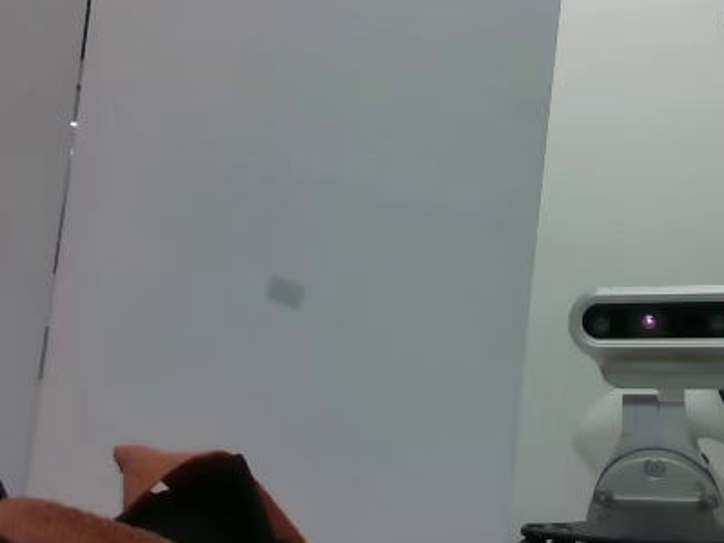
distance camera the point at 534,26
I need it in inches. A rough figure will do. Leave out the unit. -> 37
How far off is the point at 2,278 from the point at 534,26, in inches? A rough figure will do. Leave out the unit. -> 19
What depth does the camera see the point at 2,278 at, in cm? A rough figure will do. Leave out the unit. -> 92
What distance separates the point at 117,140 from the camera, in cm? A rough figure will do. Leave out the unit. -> 98
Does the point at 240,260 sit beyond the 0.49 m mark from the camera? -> Yep.
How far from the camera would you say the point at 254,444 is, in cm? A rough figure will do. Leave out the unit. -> 95
